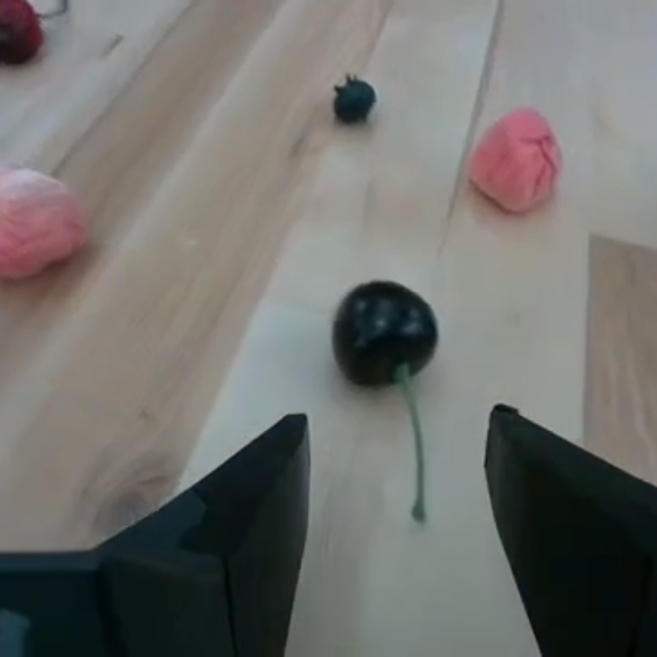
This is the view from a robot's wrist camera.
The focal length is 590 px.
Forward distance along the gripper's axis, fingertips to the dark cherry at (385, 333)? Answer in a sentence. Moving straight along its axis, the tool tip reaches the level of the dark cherry at (385, 333) after 1.2 inches.
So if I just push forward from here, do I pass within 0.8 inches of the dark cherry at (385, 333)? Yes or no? yes
